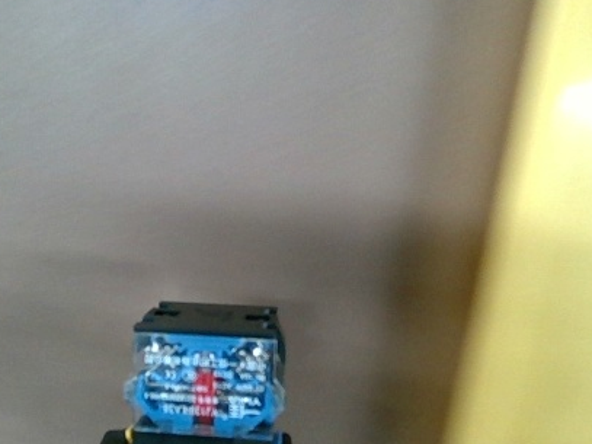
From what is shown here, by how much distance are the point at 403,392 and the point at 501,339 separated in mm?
40

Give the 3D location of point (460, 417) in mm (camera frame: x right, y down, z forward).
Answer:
(62, 74, 215)

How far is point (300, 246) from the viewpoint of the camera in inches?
7.84

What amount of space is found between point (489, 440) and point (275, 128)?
14.3cm

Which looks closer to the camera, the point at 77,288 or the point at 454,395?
the point at 77,288

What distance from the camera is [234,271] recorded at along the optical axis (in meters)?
0.198

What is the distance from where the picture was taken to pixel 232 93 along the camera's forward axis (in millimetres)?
188

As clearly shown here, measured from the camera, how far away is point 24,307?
0.192m

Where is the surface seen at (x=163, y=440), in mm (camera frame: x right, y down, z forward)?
(-32, 53, 132)

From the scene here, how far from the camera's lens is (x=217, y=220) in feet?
0.638

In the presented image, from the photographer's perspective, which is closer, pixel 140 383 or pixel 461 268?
pixel 140 383

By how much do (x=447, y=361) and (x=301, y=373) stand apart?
0.054 m

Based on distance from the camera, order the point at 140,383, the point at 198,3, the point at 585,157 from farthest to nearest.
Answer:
1. the point at 585,157
2. the point at 198,3
3. the point at 140,383

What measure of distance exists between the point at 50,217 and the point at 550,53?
176 mm

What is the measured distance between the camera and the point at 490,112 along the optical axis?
0.647 feet

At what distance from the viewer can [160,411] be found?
13.2 cm

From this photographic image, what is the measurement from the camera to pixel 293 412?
0.685ft

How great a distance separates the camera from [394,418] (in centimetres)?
21.3

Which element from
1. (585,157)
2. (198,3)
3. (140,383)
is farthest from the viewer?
(585,157)

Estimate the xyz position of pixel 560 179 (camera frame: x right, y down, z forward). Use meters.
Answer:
(0.090, -0.014, 0.203)

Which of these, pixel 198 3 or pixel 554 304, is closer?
pixel 198 3

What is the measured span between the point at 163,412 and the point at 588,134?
0.166 m

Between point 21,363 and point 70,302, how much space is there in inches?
1.22
